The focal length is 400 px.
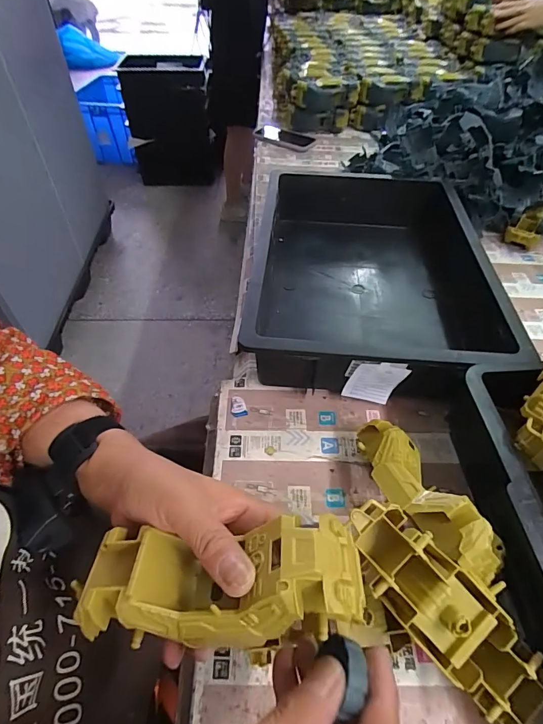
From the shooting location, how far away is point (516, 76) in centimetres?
75.1

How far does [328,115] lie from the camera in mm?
1096

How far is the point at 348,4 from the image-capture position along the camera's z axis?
72.62 inches

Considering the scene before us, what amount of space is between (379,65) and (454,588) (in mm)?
1437

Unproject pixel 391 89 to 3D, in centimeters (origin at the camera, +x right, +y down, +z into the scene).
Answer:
(32.6, -74.1, 109.3)

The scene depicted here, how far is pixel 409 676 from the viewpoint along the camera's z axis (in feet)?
1.03

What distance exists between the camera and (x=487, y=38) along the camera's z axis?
1186mm

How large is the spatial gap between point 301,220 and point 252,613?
69.5 cm

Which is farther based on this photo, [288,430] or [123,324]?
[123,324]

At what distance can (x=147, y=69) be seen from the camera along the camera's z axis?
2181mm

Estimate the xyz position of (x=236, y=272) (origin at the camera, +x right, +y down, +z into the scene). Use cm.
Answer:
(-15.3, -39.7, 175.9)

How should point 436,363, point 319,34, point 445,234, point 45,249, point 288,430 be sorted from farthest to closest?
point 45,249
point 319,34
point 445,234
point 288,430
point 436,363

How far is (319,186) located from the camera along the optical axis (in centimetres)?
72.8

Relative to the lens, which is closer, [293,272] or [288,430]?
[288,430]

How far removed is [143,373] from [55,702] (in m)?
1.24

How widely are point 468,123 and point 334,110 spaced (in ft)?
1.75

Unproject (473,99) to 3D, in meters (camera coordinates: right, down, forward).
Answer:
(0.392, -0.509, 0.781)

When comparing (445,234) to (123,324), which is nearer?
(445,234)

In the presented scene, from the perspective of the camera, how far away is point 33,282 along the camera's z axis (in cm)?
168.4

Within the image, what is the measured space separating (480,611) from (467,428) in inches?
8.60

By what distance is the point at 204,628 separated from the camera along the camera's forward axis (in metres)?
0.22

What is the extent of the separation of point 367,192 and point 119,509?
2.215 ft

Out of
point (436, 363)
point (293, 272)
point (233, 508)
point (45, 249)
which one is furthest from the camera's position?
point (45, 249)
